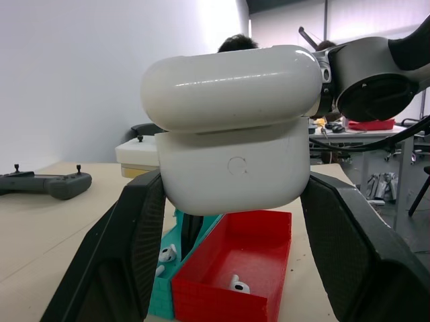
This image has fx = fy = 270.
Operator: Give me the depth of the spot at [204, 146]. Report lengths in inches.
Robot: ~3.3 in.
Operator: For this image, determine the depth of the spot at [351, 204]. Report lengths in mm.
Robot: ~68 mm.
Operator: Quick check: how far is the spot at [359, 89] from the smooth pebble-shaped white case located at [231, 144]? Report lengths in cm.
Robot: ~20.7 cm.
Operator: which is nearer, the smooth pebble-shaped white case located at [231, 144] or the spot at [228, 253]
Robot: The smooth pebble-shaped white case located at [231, 144].
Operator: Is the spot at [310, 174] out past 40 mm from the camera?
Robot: Yes.
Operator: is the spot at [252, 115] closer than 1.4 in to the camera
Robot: No.
